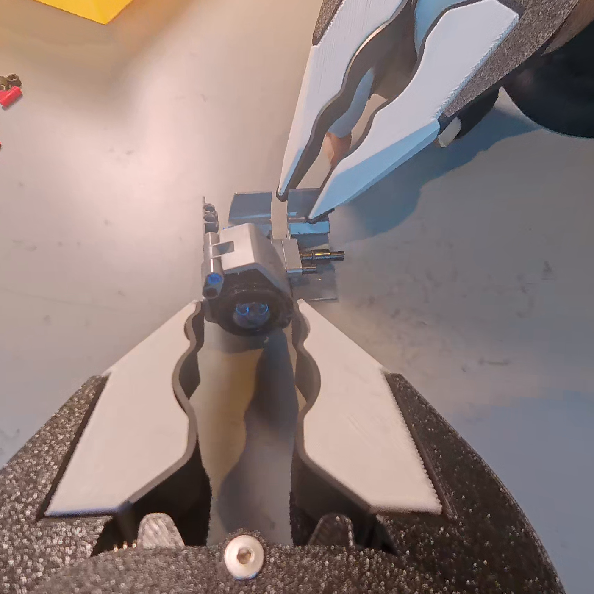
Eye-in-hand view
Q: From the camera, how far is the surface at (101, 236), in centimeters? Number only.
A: 18.4
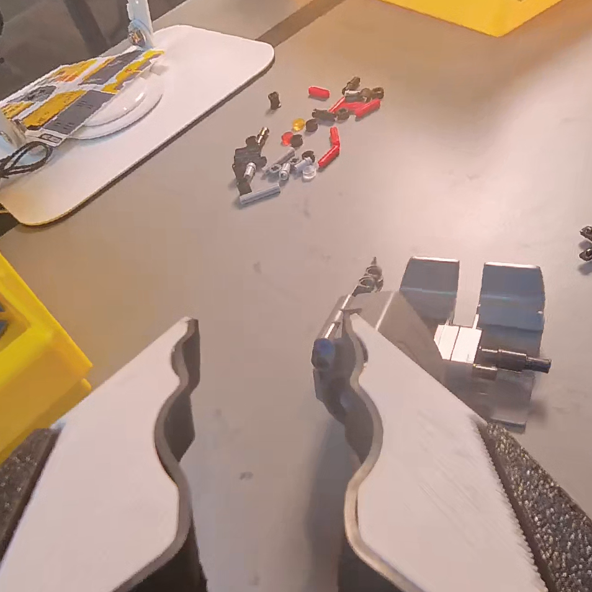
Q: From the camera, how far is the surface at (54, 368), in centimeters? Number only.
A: 18.8
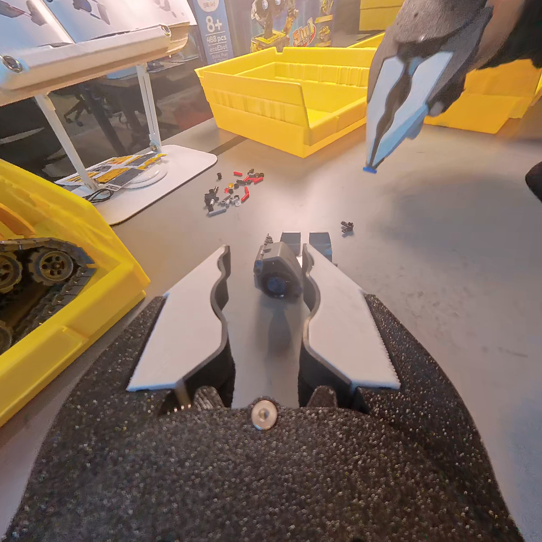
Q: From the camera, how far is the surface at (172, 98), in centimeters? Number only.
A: 237.7
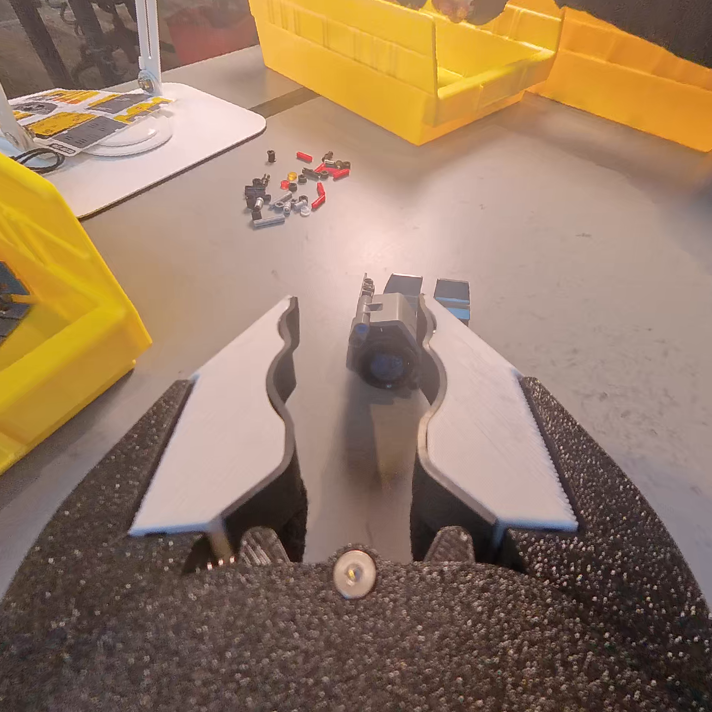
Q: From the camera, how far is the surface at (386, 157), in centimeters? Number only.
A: 34.6
